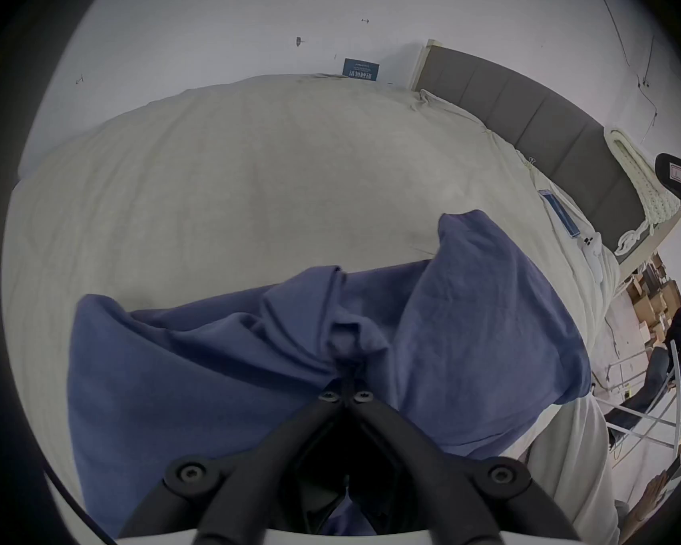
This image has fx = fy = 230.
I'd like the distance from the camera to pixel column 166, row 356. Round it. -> Roughly 0.11m
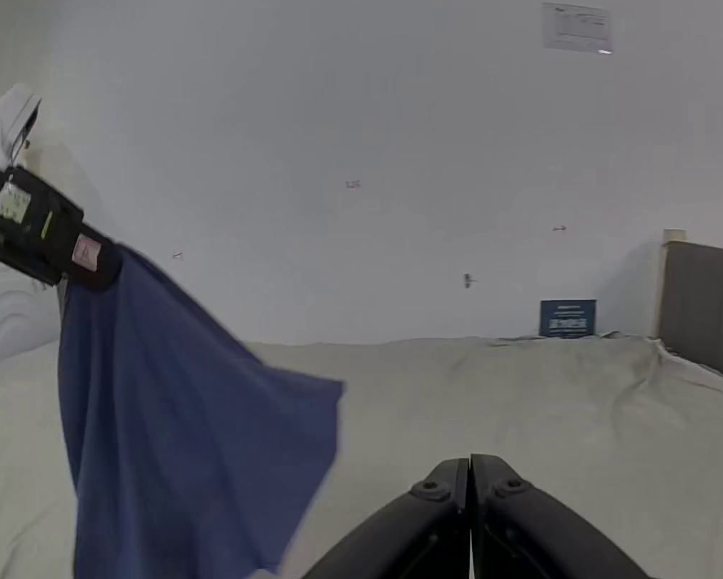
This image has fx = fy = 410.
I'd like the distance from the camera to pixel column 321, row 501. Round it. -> Roughly 0.52m
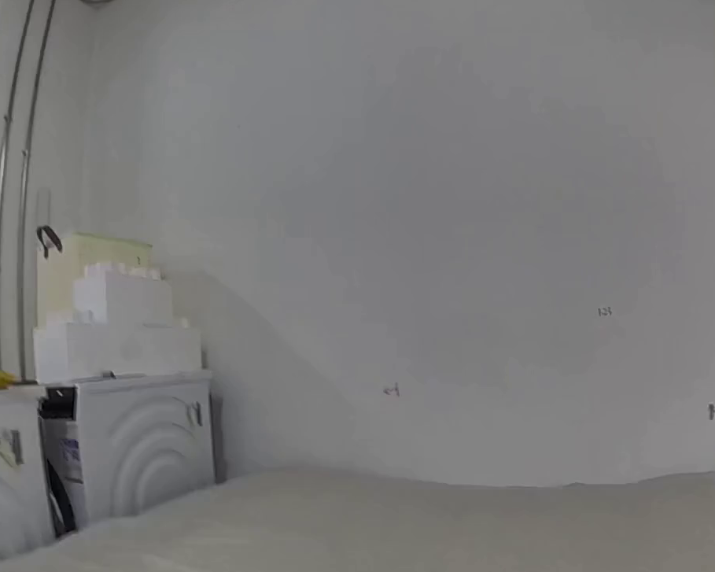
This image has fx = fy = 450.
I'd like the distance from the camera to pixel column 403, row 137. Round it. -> Roughly 1.44m
